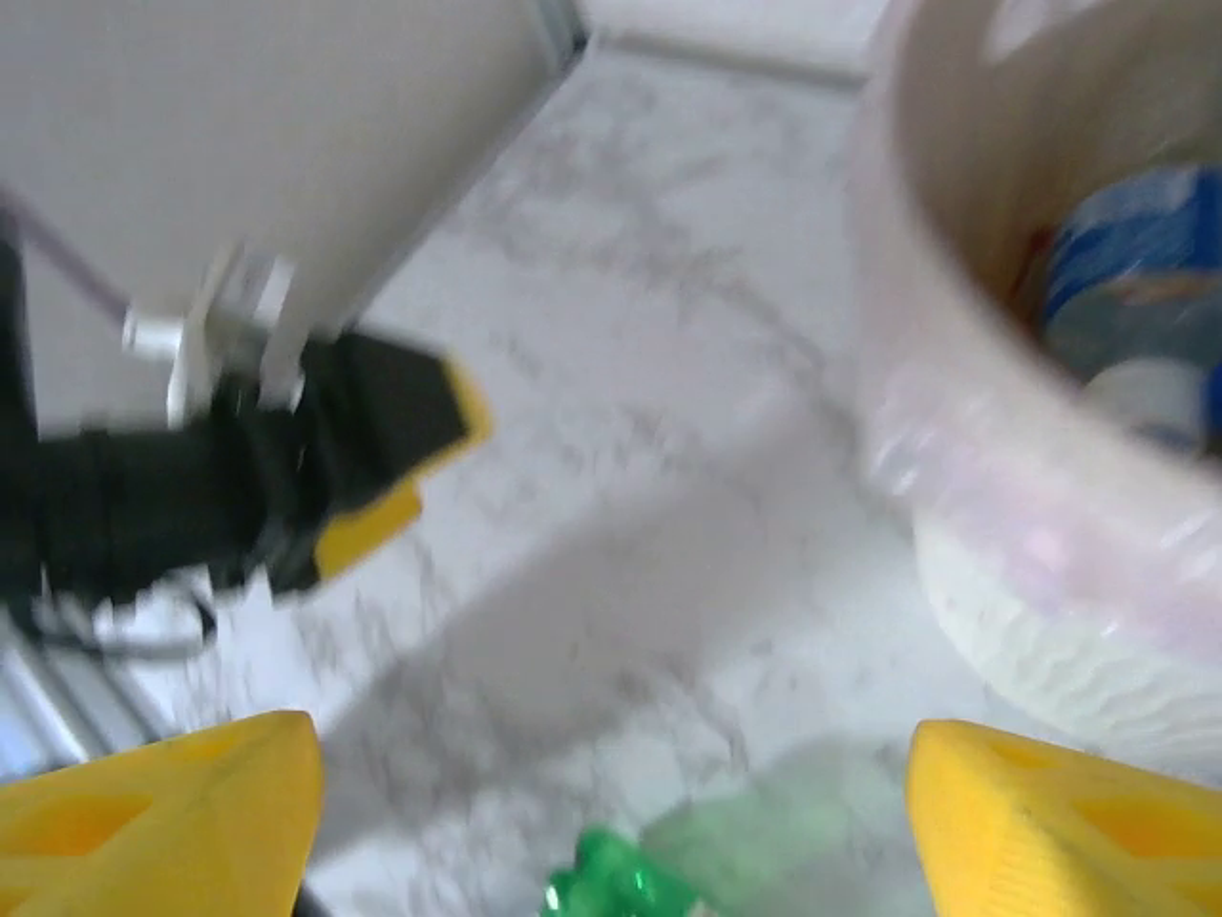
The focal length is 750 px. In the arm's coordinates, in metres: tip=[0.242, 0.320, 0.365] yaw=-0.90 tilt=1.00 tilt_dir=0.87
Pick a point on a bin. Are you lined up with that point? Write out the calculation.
Bin: pixel (1072, 539)
Where the gripper would land if it went straight down: (816, 872)
Offset right in the picture ≈ 0.074 m
Offset up in the picture ≈ 0.046 m
Picture right, in the arm's axes = (cos(yaw), sin(yaw)) = (cos(-0.90), sin(-0.90)) = (0.622, -0.783)
Picture up, in the arm's axes = (-sin(yaw), cos(yaw)) = (0.783, 0.622)
Move = offset right × picture right + offset up × picture up = 0.074 × (0.622, -0.783) + 0.046 × (0.783, 0.622) = (0.082, -0.029) m
Goal = tip + move = (0.242, 0.320) + (0.082, -0.029) = (0.324, 0.291) m
Distance to move = √(0.082² + (-0.029)²) = 0.087 m
Lined up (within 0.02 m)? 0.087 ≥ 0.02, so no
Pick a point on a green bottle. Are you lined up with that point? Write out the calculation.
Green bottle: pixel (613, 879)
Where the gripper would land if it went straight down: (816, 872)
Offset right in the picture ≈ -0.094 m
Offset up in the picture ≈ -0.004 m
Picture right, in the arm's axes = (cos(yaw), sin(yaw)) = (cos(-0.90), sin(-0.90)) = (0.622, -0.783)
Picture up, in the arm's axes = (-sin(yaw), cos(yaw)) = (0.783, 0.622)
Move = offset right × picture right + offset up × picture up = -0.094 × (0.622, -0.783) + (-0.004) × (0.783, 0.622) = (-0.062, 0.071) m
Goal = tip + move = (0.242, 0.320) + (-0.062, 0.071) = (0.180, 0.391) m
Distance to move = √((-0.062)² + 0.071²) = 0.094 m
Lined up (within 0.02 m)? 0.094 ≥ 0.02, so no
